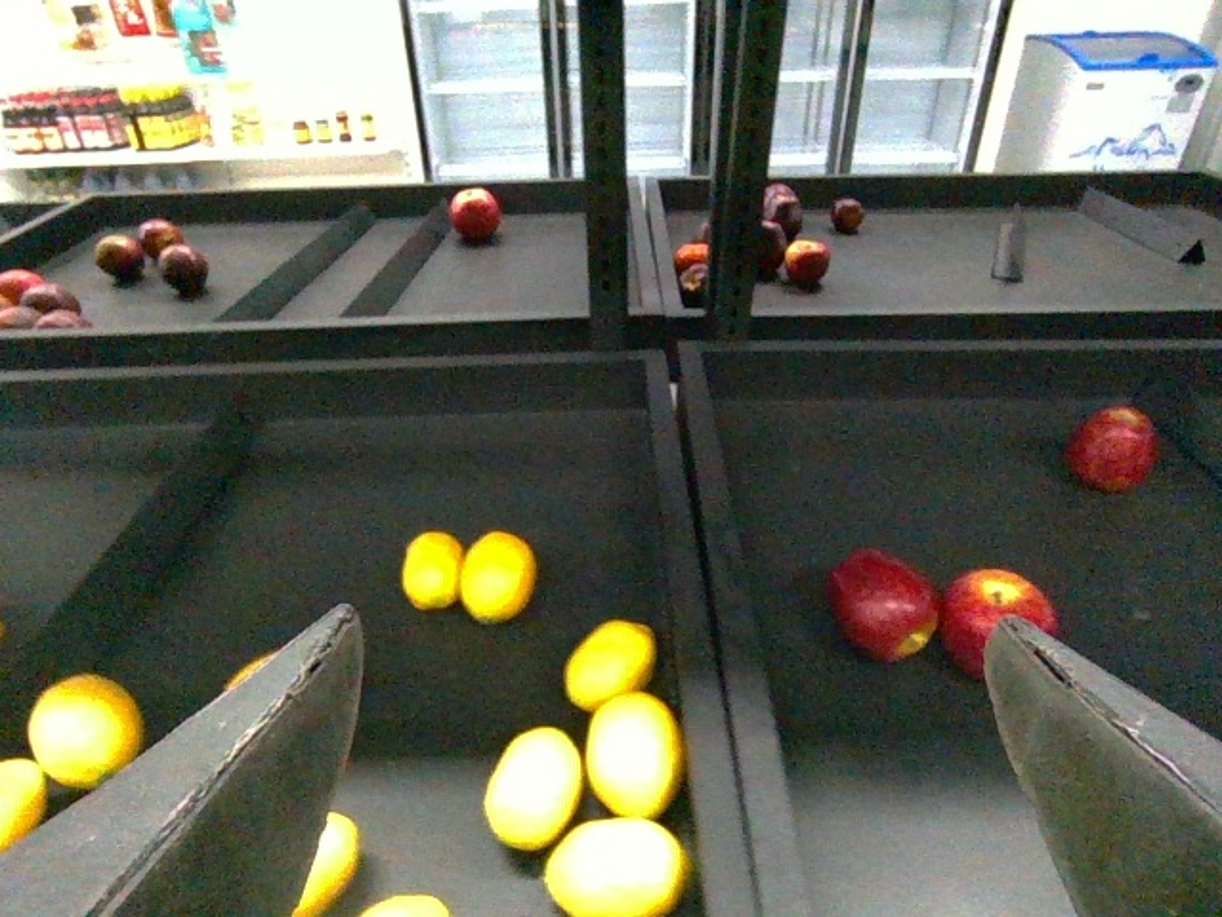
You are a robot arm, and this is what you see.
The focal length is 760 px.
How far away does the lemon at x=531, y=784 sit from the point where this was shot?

48.5 cm.

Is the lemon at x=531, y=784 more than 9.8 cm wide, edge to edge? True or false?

False.

